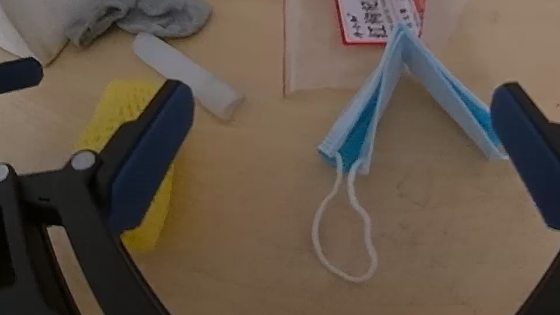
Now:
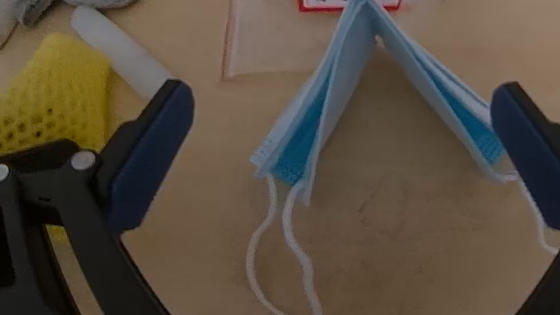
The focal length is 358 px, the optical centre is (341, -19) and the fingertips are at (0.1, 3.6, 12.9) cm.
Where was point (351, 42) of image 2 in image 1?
[393, 63]
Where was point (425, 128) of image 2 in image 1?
[443, 127]
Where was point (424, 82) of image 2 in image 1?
[449, 95]
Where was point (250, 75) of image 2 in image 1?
[307, 92]
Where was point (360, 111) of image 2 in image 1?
[391, 118]
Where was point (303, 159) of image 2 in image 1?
[359, 145]
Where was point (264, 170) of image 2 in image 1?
[334, 151]
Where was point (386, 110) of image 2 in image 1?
[411, 117]
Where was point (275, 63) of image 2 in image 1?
[325, 82]
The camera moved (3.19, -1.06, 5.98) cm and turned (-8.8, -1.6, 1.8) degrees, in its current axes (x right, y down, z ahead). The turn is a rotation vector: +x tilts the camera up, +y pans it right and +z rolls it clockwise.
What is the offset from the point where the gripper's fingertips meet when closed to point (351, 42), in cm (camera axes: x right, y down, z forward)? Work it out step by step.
In image 1: (393, 63)
Lens distortion: small
With the camera's turn undone = (393, 63) rotated by (8.8, 1.6, -1.8) degrees = (404, 5)
Shift in x = 404 - 351 = 53 px
Pixels from centre = 404 - 341 = 63 px
Depth = (focal length * move right - pixels from centre * move ahead) / shift = (358 * 3.19 - 63 * 5.98) / 53 = (1142.02 - 376.74) / 53 = 765.28 / 53 = 14.4 cm
Right of the camera = (x - centre x) * depth / focal length = (351 - 341) * 14.4 / 358 = 0.4 cm
Down from the camera = (y - centre y) * depth / focal length = (42 - (-19)) * 14.4 / 358 = 2.5 cm
Offset = (right, down, depth) - fingertips = (0.4, 2.5, 14.4) - (0.1, 3.6, 12.9) = (0.3, -1.1, 1.5) cm
Between the fingers? no
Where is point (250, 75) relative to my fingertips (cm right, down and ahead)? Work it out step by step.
In image 1: (307, 92)
Lens distortion: small
With the camera's turn undone = (307, 92) rotated by (8.8, 1.6, -1.8) degrees = (321, 35)
Shift in x = 321 - 250 = 71 px
Pixels from centre = 321 - 341 = -20 px
Depth = (focal length * move right - pixels from centre * move ahead) / shift = (358 * 3.19 - (-20) * 5.98) / 71 = (1142.02 - (-119.6)) / 71 = 1261.62 / 71 = 17.8 cm
Right of the camera ≈ -4.7 cm
Down from the camera ≈ 4.9 cm
Offset = (right, down, depth) - fingertips = (-4.7, 4.9, 17.8) - (0.1, 3.6, 12.9) = (-4.8, 1.3, 4.9) cm
Between the fingers? no
